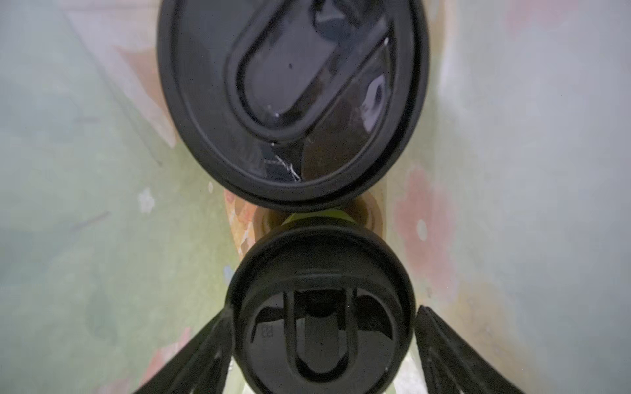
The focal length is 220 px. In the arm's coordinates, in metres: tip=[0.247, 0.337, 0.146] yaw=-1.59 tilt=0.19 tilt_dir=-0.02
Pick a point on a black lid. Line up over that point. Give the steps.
Black lid: at (320, 296)
Spot straight below the gripper: (322, 320)
Error right in the image ≈ -0.001 m
Error up in the image ≈ 0.017 m
Image right, in the arm's axes = (cos(yaw), sin(yaw)) = (cos(-1.59), sin(-1.59)) = (-0.019, -1.000)
Image up, in the arm's axes = (-sin(yaw), cos(yaw)) = (1.000, -0.019)
Move = error right * image right + error up * image up = -0.001 * (-0.019, -1.000) + 0.017 * (1.000, -0.019) = (0.017, 0.001) m
Goal = tip + move = (0.247, 0.337) + (0.017, 0.001) = (0.264, 0.338) m
Distance to move = sqrt(0.017^2 + 0.001^2) = 0.017 m
Lined up already (within 0.02 m)? 0.017 < 0.02, so yes
